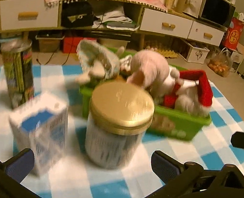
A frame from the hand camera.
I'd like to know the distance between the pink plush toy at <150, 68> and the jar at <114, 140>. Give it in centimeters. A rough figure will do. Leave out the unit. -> 13
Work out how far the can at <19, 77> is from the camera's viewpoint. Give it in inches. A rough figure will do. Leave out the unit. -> 10
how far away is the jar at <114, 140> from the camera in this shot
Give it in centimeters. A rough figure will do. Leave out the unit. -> 21
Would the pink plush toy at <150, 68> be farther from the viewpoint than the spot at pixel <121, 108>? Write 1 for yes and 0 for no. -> 1
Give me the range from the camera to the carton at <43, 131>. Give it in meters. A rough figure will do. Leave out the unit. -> 0.18
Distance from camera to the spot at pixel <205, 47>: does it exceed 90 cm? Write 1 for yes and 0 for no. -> 1
